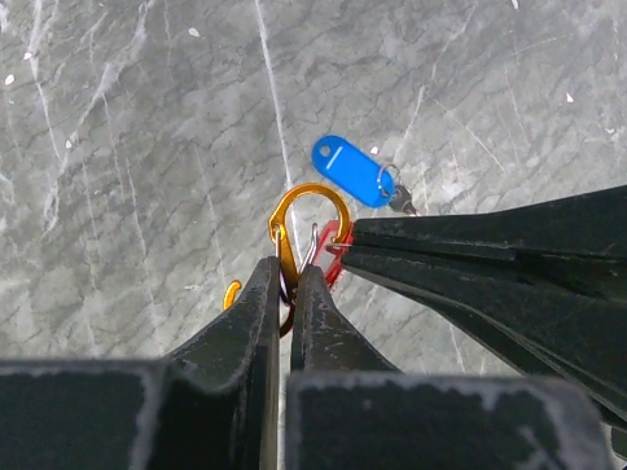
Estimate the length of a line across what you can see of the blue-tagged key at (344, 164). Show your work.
Physical size ≈ 4.8 cm
Endpoints: (315, 144), (390, 197)
Size in pixels = √((390 - 315)² + (197 - 144)²) = 92 px
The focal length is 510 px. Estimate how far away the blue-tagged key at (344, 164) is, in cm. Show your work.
Distance from the camera = focal length × physical size / size in pixels = 510 × 4.8 / 92 = 26.6 cm
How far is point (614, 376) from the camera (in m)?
0.08
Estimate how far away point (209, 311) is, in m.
0.24
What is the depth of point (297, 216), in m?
0.26
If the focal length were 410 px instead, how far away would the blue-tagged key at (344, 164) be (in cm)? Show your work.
Distance from the camera = focal length × physical size / size in pixels = 410 × 4.8 / 92 = 21.4 cm
